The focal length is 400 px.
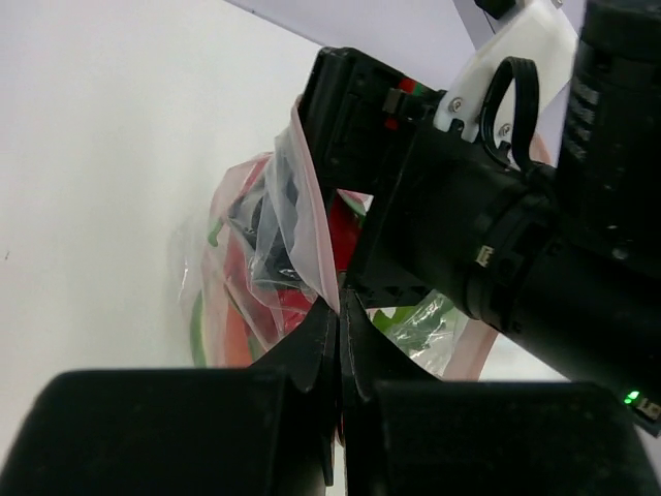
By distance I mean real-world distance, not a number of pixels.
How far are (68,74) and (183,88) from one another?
0.381 ft

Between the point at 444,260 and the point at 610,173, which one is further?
the point at 444,260

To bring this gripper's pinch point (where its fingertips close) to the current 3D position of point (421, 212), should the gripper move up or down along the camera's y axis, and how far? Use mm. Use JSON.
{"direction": "up", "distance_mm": 34}

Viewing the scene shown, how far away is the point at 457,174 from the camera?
16.0 cm

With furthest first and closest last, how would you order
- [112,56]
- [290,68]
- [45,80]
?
[290,68]
[112,56]
[45,80]

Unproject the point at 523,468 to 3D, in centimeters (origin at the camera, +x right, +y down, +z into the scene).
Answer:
(1.4, 1.6, 2.9)

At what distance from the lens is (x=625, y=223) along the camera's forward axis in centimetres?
9.4

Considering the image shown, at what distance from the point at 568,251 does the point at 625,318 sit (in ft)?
0.07

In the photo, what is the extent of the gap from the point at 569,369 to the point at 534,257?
0.117ft

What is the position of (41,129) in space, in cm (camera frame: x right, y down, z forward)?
(-27.3, -11.0, 37.0)

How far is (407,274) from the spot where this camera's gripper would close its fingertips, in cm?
5.2

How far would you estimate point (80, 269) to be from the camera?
338 millimetres

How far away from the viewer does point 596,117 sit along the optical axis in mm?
86

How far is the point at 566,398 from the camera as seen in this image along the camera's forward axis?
0.03 meters

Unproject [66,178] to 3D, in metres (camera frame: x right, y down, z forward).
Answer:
(-0.245, -0.064, 0.363)

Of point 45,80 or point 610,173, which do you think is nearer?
point 610,173

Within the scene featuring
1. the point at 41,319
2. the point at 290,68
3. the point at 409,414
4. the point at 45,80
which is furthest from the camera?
the point at 290,68

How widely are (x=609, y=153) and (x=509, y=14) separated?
9.7cm

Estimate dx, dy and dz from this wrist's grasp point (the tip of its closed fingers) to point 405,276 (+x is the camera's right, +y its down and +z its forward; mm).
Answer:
(32, -6, 40)

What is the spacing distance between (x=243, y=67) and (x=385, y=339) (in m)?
0.54

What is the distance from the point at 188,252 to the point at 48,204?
0.406 ft

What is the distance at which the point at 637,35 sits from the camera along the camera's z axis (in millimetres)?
76

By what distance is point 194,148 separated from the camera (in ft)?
1.48

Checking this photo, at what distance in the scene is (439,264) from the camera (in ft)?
0.51

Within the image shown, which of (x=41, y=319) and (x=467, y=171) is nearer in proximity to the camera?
(x=467, y=171)

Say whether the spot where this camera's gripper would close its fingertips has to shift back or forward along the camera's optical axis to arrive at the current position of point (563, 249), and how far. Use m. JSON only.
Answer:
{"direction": "back", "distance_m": 0.031}

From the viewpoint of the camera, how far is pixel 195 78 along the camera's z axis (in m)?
0.49
